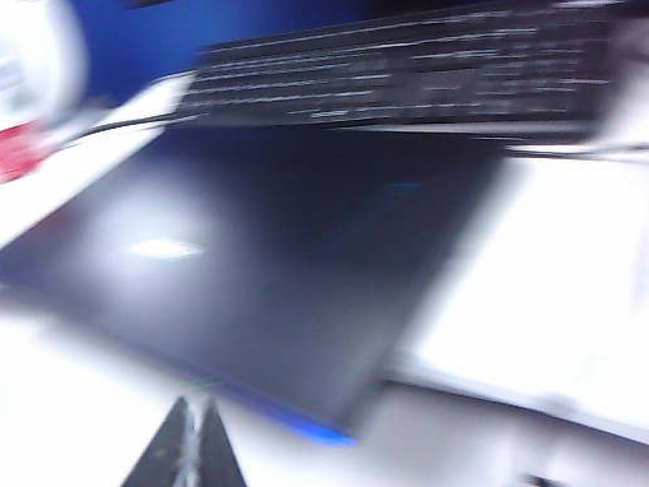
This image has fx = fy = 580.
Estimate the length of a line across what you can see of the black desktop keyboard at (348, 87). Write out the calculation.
Actual span ~ 40.3 cm
Edge pixels: (181, 105), (612, 59)
Span in pixels = sqrt((612 - 181)**2 + (105 - 59)**2) = 433 px
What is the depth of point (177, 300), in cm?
35.0
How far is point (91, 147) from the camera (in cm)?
69.8
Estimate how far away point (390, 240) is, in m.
0.34
